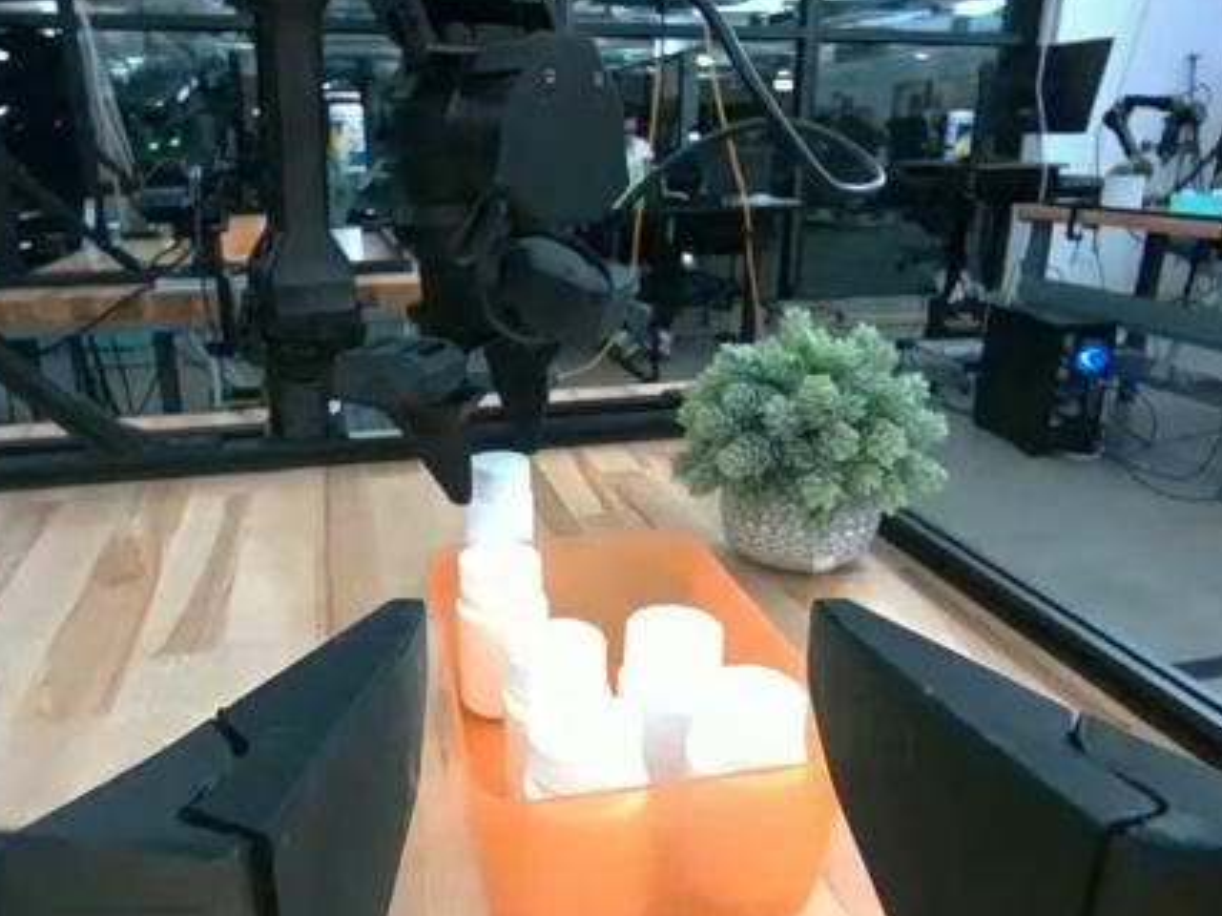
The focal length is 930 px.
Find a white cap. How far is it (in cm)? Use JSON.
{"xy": [585, 737], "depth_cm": 30.3}
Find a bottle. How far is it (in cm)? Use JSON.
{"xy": [502, 608], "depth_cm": 39.8}
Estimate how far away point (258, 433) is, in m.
0.775
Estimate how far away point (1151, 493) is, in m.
3.143
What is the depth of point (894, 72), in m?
4.295
